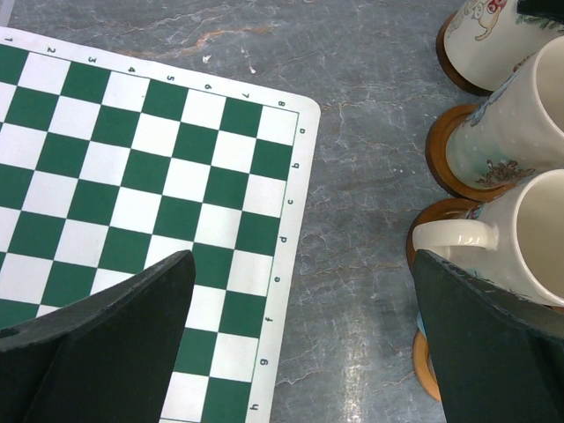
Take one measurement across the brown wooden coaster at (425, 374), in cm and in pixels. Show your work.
Physical size ≈ 5.4 cm
Opposite edges: (416, 336), (430, 395)
Apparent size = √((430 − 416)² + (395 − 336)²) = 61 px
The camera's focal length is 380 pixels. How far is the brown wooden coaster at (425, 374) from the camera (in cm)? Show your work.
Distance = focal length × physical size ÷ apparent size = 380 × 5.4 ÷ 61 = 33.6 cm
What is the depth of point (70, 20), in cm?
36.7
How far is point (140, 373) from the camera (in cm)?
10.1
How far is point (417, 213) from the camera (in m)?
0.391
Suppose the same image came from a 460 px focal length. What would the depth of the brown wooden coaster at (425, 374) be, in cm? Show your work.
Distance = focal length × physical size ÷ apparent size = 460 × 5.4 ÷ 61 = 40.7 cm
